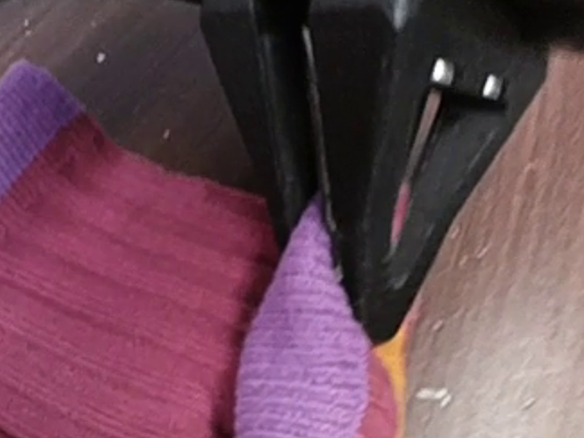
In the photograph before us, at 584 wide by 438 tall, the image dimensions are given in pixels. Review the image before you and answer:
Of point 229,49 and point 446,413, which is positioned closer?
point 229,49

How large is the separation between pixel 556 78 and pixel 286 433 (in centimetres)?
17.8

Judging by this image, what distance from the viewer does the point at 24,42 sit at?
0.204 m

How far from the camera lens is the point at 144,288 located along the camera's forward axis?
144 mm

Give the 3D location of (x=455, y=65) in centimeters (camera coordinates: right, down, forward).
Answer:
(3.0, -2.8, 10.5)

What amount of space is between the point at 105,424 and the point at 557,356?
117 mm

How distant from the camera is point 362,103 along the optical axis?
0.101 metres

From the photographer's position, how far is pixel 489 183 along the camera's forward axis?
0.182 meters

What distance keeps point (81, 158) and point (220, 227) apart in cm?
4.5

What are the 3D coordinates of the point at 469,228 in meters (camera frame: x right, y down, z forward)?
(0.052, 0.003, 0.172)

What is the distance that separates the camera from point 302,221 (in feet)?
0.412

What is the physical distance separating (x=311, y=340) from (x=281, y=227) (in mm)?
27

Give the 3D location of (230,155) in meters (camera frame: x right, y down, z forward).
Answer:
(-0.018, -0.019, 0.181)

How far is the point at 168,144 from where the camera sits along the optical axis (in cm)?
18.1

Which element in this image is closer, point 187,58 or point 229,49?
point 229,49

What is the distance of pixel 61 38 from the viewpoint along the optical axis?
20.6 cm

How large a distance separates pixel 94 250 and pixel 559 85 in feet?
0.580

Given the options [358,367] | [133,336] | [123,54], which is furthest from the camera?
[123,54]

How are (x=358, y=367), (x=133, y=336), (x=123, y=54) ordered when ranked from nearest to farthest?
(x=358, y=367), (x=133, y=336), (x=123, y=54)

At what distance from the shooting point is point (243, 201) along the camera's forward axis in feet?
0.525

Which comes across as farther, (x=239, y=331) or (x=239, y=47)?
(x=239, y=331)

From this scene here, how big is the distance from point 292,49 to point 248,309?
6.1cm

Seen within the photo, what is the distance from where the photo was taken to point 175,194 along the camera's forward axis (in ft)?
0.524
